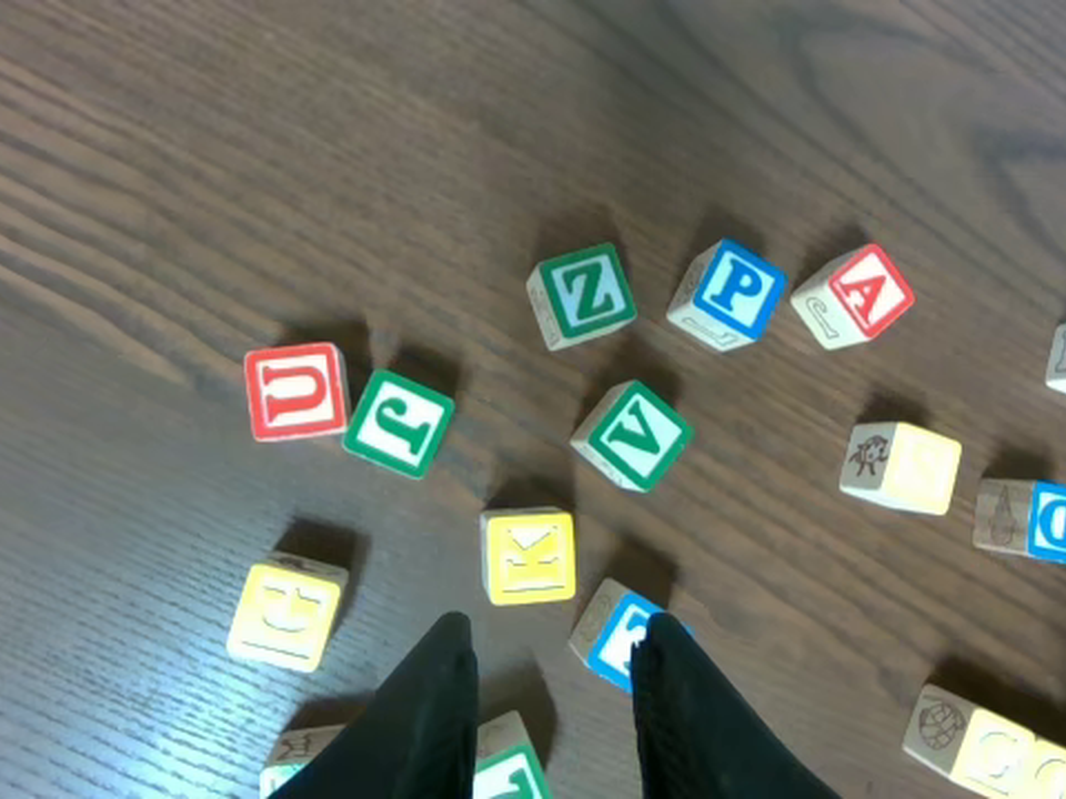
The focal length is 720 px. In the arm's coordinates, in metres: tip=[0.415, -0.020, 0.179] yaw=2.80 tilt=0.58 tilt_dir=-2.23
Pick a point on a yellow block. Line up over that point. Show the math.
Yellow block: pixel (527, 535)
Going straight down, the gripper lands at: (447, 532)
Gap right in the picture: about 0.025 m
Gap up in the picture: about 0.001 m
Picture right, in the arm's axes = (cos(yaw), sin(yaw)) = (cos(2.80), sin(2.80)) = (-0.942, 0.335)
Picture up, in the arm's axes = (-sin(yaw), cos(yaw)) = (-0.335, -0.942)
Move = gap right * picture right + gap up * picture up = 0.025 * (-0.942, 0.335) + 0.001 * (-0.335, -0.942) = (-0.024, 0.007) m
Target = tip + move = (0.415, -0.020) + (-0.024, 0.007) = (0.391, -0.013) m
Length of the move = sqrt((-0.024)^2 + 0.007^2) = 0.025 m
Already lined up (within 0.02 m)? 0.025 >= 0.02, so no
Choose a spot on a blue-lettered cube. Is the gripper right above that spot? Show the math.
Blue-lettered cube: pixel (733, 285)
Going straight down, the gripper lands at: (447, 532)
Gap right in the picture: about 0.103 m
Gap up in the picture: about 0.094 m
Picture right, in the arm's axes = (cos(yaw), sin(yaw)) = (cos(2.80), sin(2.80)) = (-0.942, 0.335)
Picture up, in the arm's axes = (-sin(yaw), cos(yaw)) = (-0.335, -0.942)
Move = gap right * picture right + gap up * picture up = 0.103 * (-0.942, 0.335) + 0.094 * (-0.335, -0.942) = (-0.129, -0.054) m
Target = tip + move = (0.415, -0.020) + (-0.129, -0.054) = (0.286, -0.074) m
Length of the move = sqrt((-0.129)^2 + (-0.054)^2) = 0.140 m
Lined up (within 0.02 m)? 0.140 >= 0.02, so no
